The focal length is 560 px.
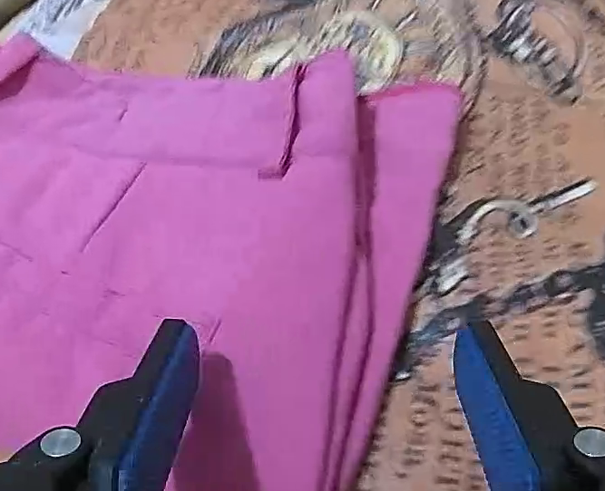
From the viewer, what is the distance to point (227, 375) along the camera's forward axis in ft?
0.450

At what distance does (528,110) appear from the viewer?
198mm

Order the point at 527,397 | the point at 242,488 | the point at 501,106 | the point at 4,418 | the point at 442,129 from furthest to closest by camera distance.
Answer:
the point at 501,106 → the point at 442,129 → the point at 4,418 → the point at 242,488 → the point at 527,397

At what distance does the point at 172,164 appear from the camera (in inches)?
7.32

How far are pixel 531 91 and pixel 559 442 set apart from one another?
0.535ft

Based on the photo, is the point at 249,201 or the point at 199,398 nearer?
the point at 199,398

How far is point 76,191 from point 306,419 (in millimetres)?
118

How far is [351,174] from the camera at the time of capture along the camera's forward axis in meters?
0.164

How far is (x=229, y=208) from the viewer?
16.8 centimetres

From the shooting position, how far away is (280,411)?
0.430 ft

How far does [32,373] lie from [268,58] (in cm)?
16.8

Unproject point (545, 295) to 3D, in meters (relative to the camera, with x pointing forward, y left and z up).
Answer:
(0.152, -0.071, -0.016)

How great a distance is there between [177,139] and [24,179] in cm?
6.5

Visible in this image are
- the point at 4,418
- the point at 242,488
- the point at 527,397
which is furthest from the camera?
the point at 4,418

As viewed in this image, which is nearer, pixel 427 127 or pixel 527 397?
pixel 527 397

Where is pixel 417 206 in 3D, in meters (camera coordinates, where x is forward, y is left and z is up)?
(0.165, -0.034, 0.011)

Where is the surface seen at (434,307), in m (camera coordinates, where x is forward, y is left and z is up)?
(0.155, -0.037, -0.018)

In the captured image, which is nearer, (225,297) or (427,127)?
(225,297)

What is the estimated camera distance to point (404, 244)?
0.522 ft

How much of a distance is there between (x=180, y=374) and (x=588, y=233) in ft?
0.431

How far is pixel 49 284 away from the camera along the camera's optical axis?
0.168 meters

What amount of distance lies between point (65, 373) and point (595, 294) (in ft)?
0.511

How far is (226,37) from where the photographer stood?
267mm
